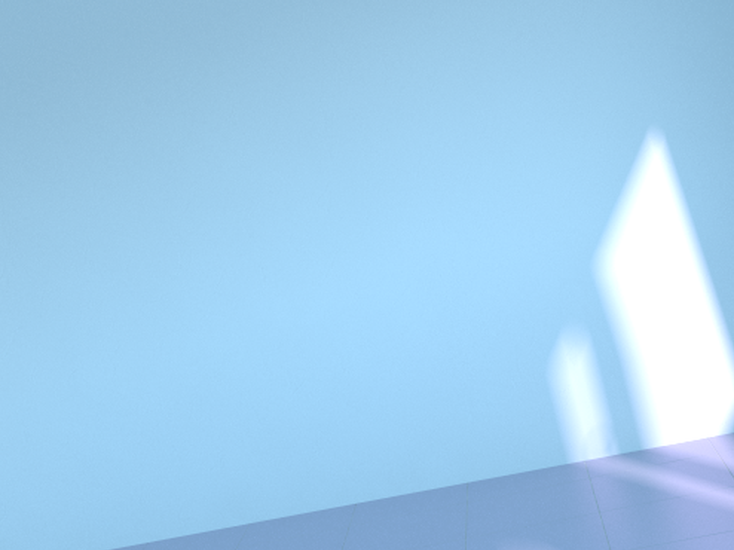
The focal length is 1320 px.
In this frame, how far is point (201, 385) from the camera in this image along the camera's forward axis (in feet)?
15.0

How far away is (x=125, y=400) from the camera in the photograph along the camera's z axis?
462 cm

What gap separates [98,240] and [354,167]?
3.07ft

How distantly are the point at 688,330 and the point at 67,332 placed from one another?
210 cm

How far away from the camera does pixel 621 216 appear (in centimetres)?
437

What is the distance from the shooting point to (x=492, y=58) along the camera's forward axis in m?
4.41

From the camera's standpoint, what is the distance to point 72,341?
4618 mm

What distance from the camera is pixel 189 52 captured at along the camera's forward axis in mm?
4535

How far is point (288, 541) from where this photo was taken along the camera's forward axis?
4297mm

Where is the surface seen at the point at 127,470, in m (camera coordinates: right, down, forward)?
(-0.86, 0.70, 4.66)

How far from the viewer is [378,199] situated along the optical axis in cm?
446

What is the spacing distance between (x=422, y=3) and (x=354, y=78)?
0.33 metres

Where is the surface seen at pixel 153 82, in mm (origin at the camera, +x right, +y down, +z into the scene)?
(-743, -672, 4547)

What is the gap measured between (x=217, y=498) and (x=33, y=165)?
1351 mm

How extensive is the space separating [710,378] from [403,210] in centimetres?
112

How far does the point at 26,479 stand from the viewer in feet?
15.5

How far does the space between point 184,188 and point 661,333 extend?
5.43 ft

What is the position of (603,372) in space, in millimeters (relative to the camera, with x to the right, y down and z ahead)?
(761, 315, 4380)
